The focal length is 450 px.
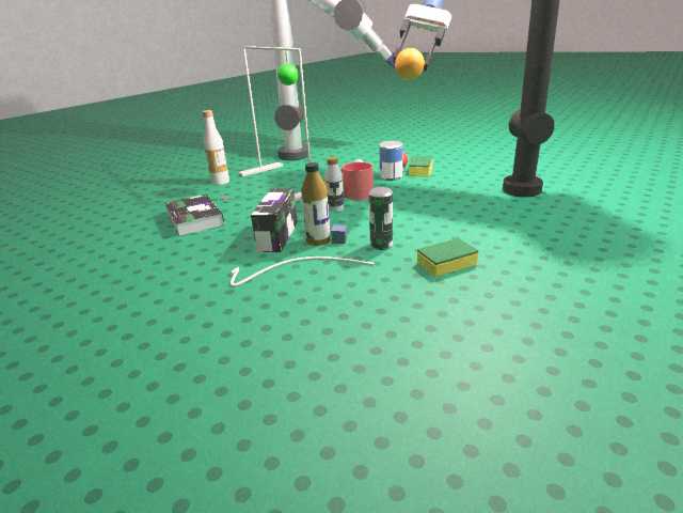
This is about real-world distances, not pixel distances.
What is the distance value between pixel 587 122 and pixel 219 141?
5.166ft

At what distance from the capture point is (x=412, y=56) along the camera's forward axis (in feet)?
3.42

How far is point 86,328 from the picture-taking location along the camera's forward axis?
82.3 centimetres

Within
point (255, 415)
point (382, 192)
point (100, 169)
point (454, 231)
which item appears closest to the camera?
point (255, 415)

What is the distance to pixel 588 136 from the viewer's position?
1.78m

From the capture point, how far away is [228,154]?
183.1 centimetres

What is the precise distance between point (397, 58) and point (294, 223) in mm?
467

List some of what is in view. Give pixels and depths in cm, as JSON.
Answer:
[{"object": "bottle", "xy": [215, 151], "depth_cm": 145.0}, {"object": "book", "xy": [194, 215], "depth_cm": 118.3}, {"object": "mug", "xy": [358, 180], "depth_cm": 128.2}]

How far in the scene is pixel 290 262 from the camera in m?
1.00

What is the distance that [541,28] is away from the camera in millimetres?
1080

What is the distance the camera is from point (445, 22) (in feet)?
3.54

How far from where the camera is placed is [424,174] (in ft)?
4.77

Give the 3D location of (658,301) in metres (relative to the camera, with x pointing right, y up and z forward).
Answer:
(0.562, -0.080, 0.801)

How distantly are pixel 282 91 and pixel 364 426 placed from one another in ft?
4.33

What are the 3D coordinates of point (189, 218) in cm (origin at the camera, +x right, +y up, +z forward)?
(-39.2, 9.8, 116.6)

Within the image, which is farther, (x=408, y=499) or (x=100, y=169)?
(x=100, y=169)

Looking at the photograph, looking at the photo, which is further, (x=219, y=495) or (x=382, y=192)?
(x=382, y=192)

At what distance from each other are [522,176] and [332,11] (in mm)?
788
